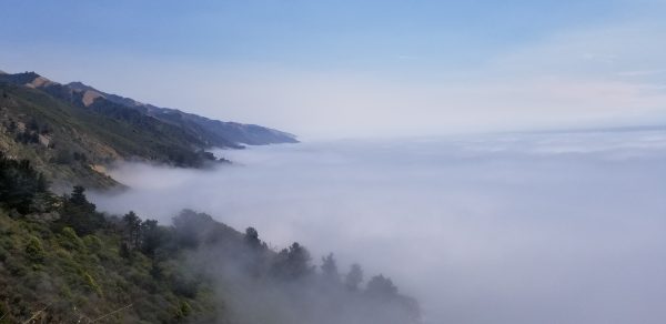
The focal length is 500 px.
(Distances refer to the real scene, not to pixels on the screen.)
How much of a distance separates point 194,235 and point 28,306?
2260 inches

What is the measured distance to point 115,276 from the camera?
3822 cm

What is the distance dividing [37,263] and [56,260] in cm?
290

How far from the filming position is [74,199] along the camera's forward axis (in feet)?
182

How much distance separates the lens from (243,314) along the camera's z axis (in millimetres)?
56281

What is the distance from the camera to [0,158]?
4881 centimetres

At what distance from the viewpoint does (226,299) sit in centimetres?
5644

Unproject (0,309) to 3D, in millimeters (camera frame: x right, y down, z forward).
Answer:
(-11542, 5106, 17344)

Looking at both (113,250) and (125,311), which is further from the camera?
(113,250)

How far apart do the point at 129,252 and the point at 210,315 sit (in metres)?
10.0

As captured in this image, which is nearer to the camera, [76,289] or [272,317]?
[76,289]

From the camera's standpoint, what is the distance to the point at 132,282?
40.5 m

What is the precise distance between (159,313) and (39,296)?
1507 centimetres

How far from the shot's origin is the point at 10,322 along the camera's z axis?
1650cm

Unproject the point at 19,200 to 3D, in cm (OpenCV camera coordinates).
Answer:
(-2534, 310, 4038)

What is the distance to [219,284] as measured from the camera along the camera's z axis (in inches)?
2395

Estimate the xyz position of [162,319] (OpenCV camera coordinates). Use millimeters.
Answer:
(-12545, 11565, 36781)

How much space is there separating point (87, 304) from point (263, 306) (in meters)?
40.1

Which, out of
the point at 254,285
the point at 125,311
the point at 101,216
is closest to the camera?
the point at 125,311

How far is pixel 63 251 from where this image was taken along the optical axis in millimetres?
35719

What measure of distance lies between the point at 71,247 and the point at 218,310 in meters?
16.6

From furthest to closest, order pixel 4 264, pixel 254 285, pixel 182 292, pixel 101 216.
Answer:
pixel 254 285 > pixel 101 216 > pixel 182 292 > pixel 4 264
